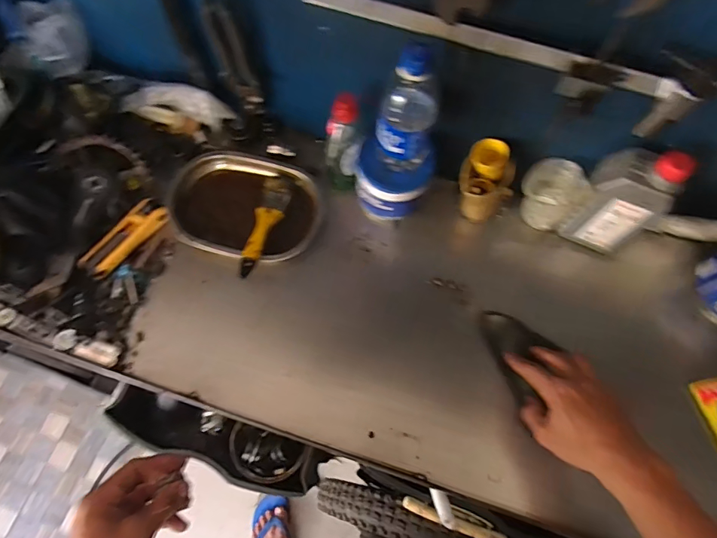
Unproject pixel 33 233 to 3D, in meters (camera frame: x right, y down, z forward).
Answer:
(-0.409, -0.044, 0.562)

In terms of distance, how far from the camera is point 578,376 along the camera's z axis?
1.580 feet

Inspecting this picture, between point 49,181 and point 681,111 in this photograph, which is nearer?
point 681,111

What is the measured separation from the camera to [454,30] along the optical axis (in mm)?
440

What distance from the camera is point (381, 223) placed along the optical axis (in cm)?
65.2

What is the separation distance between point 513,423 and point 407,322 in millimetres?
174

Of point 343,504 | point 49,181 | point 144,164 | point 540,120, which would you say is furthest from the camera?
point 343,504

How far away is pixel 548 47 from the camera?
43.2 centimetres

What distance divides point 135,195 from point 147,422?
0.33 m

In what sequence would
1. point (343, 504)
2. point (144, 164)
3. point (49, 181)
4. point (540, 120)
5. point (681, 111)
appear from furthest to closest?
1. point (343, 504)
2. point (144, 164)
3. point (49, 181)
4. point (540, 120)
5. point (681, 111)

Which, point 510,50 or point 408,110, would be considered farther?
point 408,110

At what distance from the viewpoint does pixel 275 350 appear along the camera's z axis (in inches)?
22.34

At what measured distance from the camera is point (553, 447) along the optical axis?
1.496 ft

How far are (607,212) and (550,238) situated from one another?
0.11 metres

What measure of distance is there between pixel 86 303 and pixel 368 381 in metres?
0.39

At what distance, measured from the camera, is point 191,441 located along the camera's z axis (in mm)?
612

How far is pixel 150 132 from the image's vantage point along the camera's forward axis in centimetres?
68.6

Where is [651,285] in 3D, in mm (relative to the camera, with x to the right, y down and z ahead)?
(423, 24, 645)

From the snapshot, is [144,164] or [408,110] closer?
[408,110]

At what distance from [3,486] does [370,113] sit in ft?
4.90

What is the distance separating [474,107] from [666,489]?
0.44 m

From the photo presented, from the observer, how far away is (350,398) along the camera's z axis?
0.55m

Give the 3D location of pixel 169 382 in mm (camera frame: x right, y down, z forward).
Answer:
(-239, 144, 566)
